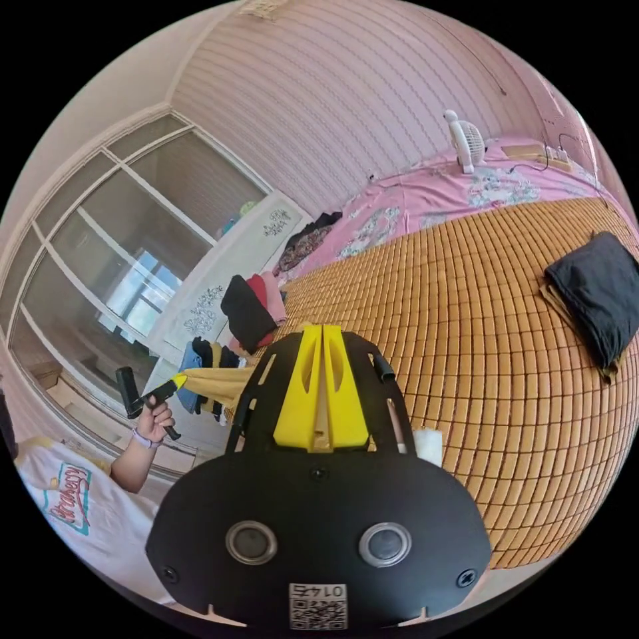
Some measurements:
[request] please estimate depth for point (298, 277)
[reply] The camera is 103.3 cm from point (298, 277).
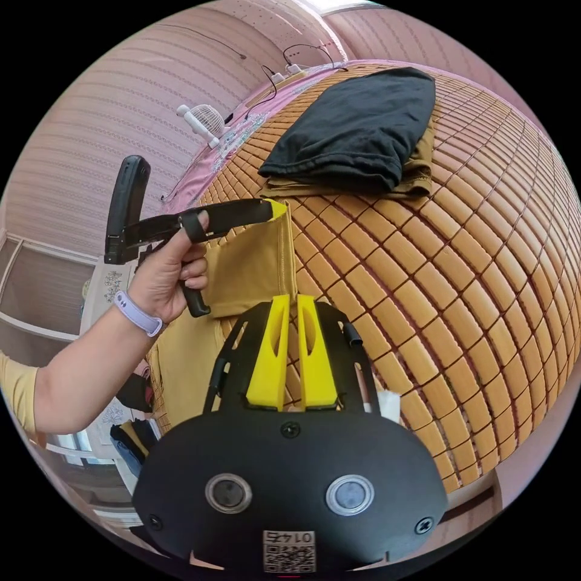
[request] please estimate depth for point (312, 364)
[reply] The camera is 7.1 cm from point (312, 364).
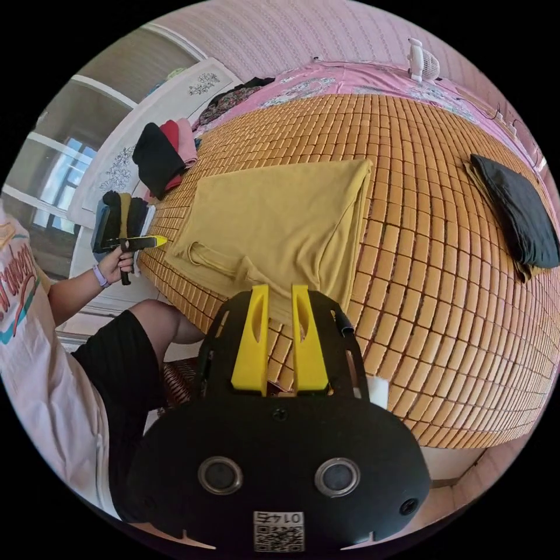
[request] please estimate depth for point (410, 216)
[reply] The camera is 17.4 cm from point (410, 216).
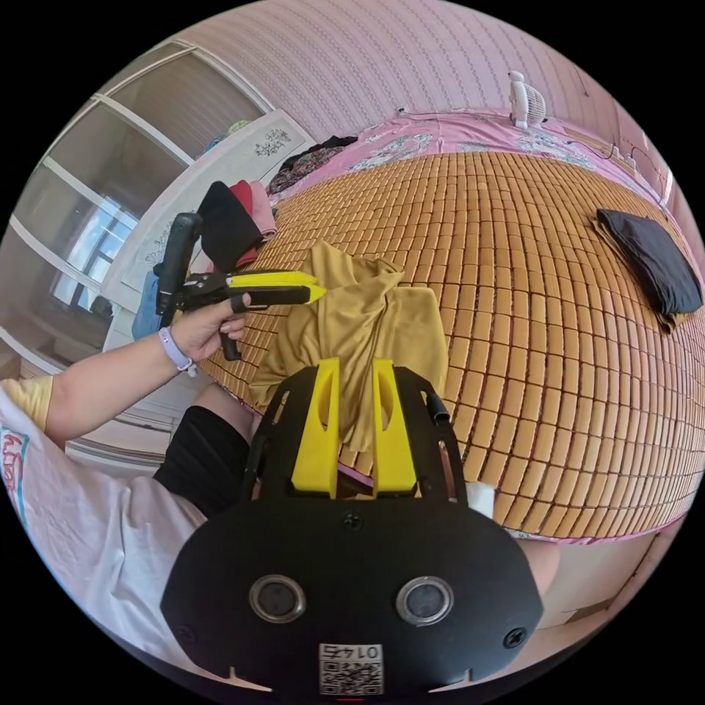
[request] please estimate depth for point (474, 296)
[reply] The camera is 23.0 cm from point (474, 296).
